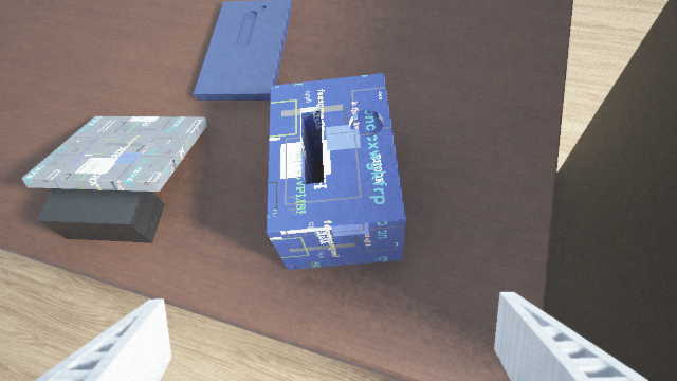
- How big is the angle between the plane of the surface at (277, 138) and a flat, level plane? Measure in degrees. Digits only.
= 0
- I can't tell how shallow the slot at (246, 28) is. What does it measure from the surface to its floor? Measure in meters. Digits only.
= 0.003
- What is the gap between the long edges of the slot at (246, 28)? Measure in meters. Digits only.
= 0.016
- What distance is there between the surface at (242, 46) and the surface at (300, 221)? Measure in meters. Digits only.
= 0.283
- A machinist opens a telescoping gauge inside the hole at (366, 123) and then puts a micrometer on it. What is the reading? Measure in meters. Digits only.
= 0.026
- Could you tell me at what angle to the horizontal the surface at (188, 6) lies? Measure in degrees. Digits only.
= 0
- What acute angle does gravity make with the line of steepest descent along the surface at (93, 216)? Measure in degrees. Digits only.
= 90
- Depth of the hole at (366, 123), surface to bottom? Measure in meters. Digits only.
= 0.006
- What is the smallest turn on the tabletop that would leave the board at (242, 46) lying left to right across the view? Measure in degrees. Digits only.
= 85
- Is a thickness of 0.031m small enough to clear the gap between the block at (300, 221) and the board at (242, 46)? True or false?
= True.
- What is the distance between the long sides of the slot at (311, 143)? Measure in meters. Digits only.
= 0.017
